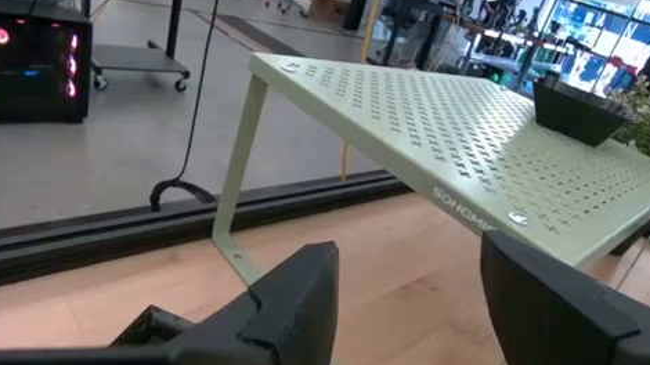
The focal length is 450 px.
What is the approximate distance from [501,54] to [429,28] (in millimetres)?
700

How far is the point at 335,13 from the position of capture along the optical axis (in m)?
4.683

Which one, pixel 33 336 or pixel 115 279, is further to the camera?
pixel 115 279

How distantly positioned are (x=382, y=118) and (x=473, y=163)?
0.058 metres

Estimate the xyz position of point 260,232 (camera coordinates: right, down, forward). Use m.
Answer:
(-0.054, 0.043, 0.392)

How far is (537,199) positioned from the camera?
0.688ft

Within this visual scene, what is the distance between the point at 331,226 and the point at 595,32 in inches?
163.56

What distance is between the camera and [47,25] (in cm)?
201.8

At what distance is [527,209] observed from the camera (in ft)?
0.642

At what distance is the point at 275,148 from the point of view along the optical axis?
8.000ft

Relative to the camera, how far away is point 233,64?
3.379m

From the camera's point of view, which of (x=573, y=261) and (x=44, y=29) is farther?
(x=44, y=29)

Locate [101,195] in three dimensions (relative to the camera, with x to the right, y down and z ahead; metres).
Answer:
(-0.827, 0.047, 1.742)

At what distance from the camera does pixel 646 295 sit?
488 mm

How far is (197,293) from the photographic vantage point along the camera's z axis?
0.313 metres

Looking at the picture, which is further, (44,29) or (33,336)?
(44,29)

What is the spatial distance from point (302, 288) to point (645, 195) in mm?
286

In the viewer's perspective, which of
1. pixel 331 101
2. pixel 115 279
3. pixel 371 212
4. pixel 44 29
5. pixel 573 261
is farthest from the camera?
pixel 44 29

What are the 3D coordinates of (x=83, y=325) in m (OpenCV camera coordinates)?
(-0.138, 0.082, 0.272)

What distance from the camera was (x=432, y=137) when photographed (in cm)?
25.0

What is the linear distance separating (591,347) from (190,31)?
3.997 meters

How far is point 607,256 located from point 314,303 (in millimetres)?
597

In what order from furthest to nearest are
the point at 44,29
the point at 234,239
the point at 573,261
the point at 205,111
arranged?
the point at 205,111
the point at 44,29
the point at 234,239
the point at 573,261
